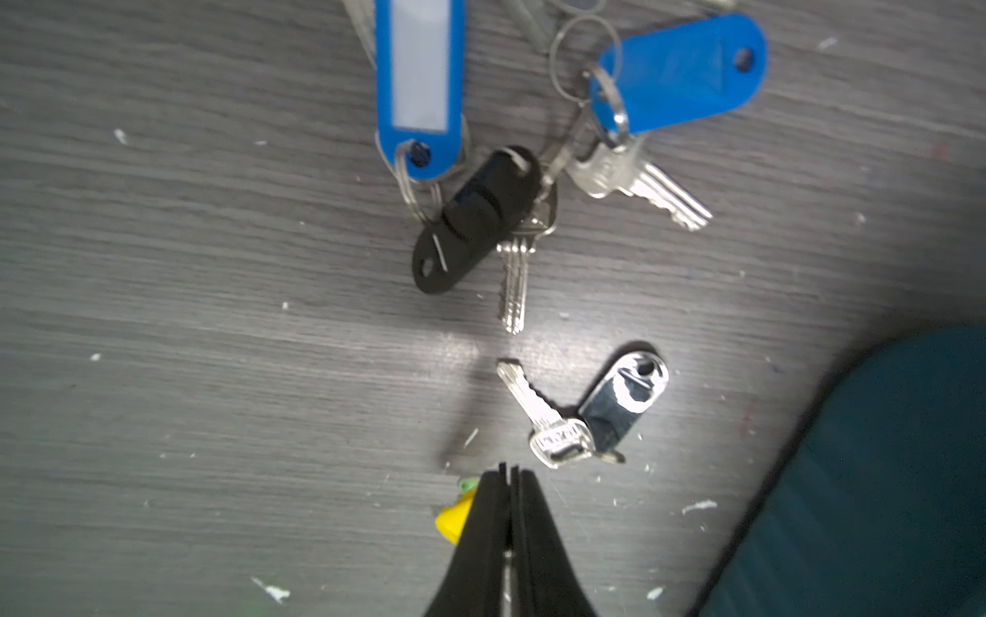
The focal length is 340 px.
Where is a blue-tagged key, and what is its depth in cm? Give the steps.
Pixel: (419, 26)
Endpoints: (377, 90), (461, 90)
Span in the image = 461 − 377 = 84 px
Actual span ≈ 2.2 cm
Distance = focal length × actual span / span in the image = 340 × 2.2 / 84 = 8.9 cm
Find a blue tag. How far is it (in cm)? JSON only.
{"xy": [693, 69], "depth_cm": 9.2}
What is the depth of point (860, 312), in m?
0.127
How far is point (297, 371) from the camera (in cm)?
12.3
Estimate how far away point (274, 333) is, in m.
0.118
